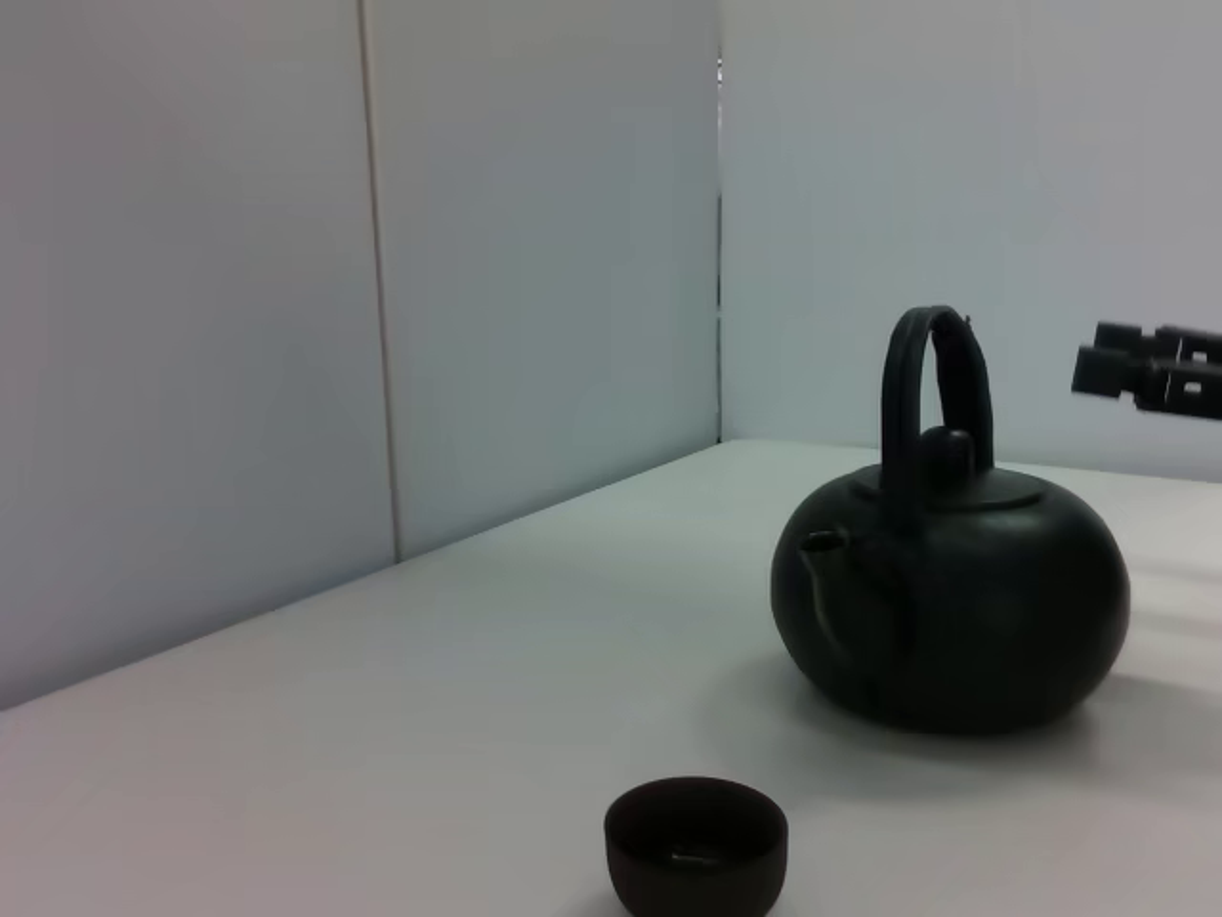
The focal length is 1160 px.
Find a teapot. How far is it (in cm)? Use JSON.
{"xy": [951, 591], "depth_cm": 40.4}
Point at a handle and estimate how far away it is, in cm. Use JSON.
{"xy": [961, 362], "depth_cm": 46.9}
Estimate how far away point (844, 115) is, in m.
0.875
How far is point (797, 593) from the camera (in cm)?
44.7
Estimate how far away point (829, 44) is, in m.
0.870
